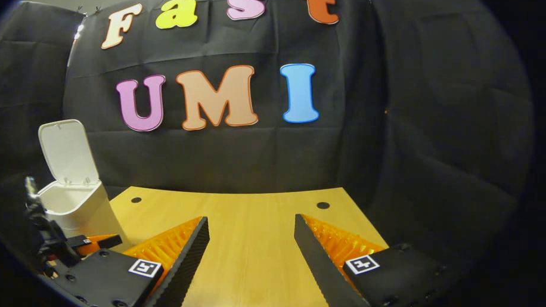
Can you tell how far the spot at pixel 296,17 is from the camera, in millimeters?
Estimated at 827 millimeters.
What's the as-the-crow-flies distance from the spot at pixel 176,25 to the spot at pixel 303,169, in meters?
Approximately 1.162 meters.
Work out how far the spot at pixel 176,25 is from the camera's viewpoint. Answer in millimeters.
It's roughly 770 millimeters from the lens.
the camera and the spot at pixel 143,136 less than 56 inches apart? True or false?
true
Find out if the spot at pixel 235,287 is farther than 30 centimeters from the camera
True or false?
true
